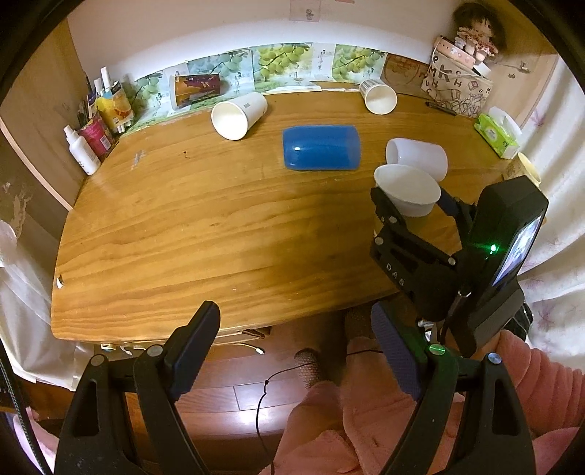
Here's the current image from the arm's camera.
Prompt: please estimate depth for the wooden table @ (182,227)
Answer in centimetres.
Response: 26.4 centimetres

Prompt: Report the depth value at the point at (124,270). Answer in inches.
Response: 9.2 inches

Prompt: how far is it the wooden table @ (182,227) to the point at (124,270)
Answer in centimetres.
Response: 10.4 centimetres

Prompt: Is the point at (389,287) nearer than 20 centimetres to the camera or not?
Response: no

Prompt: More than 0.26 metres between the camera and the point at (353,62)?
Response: yes

